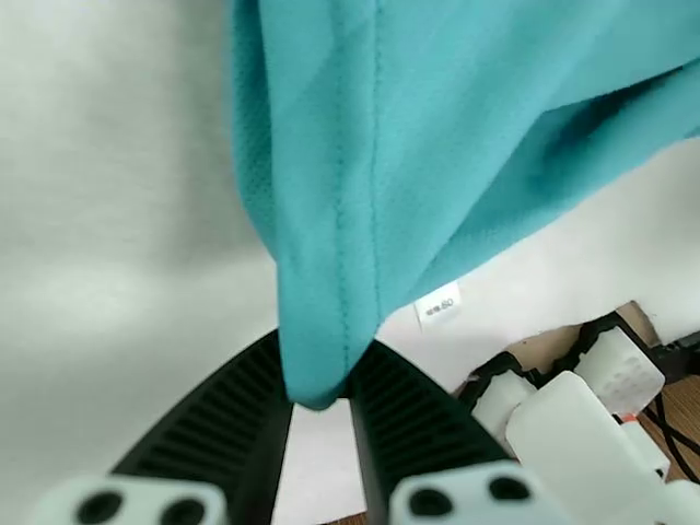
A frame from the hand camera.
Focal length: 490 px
Input: Relative to the camera, is the point at 579,160 farther off than the point at 143,41? Return a boolean.
Output: true
Input: Relative to the camera, is the point at 288,177 farther off than the point at 696,318? Return a boolean.
Output: false
Input: Relative to the camera, is the point at 179,23 farther off than the point at 151,254? Return a boolean.
Output: false
Input: Depth of the point at 20,259 from the viewer?
Output: 13.0cm
Input: What's the distance between the point at 20,259 and the point at 696,318?
Output: 29.8cm
Input: How far are the point at 143,41 and the point at 179,23 from each other?
Output: 0.9cm
